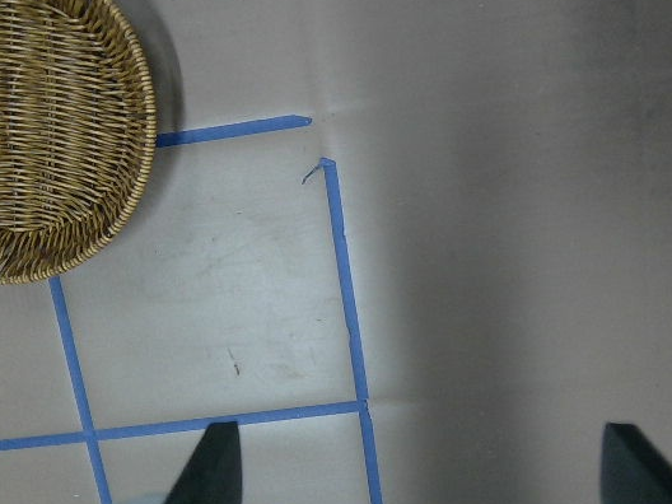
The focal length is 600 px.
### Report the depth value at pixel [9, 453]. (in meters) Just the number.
0.530

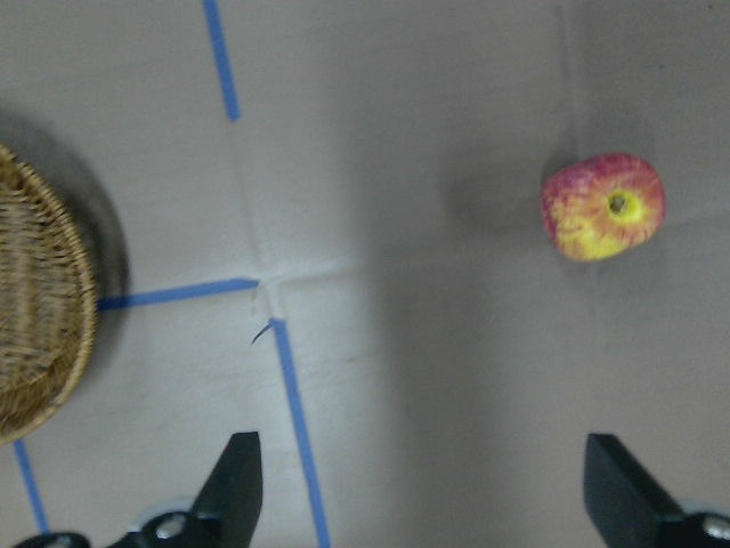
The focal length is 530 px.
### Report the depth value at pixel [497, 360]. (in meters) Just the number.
0.399

